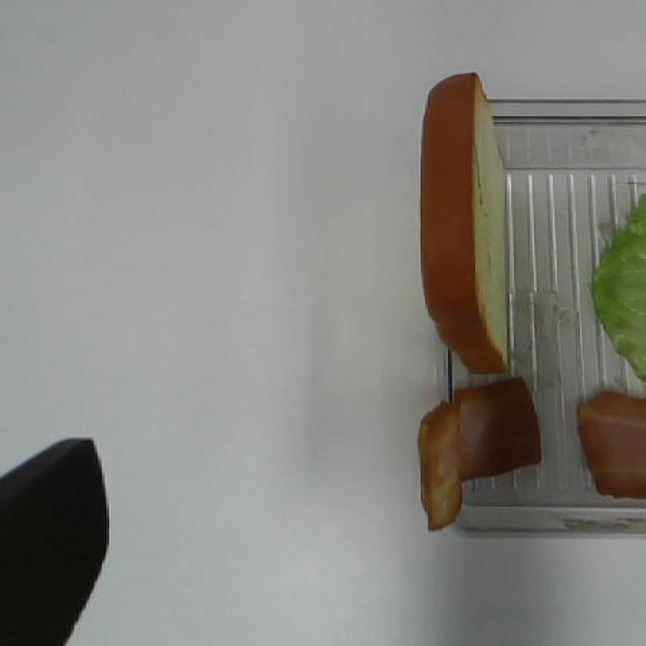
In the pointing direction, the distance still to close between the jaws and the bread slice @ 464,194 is 13.2cm.
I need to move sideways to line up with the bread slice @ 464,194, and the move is 2.9cm to the right.
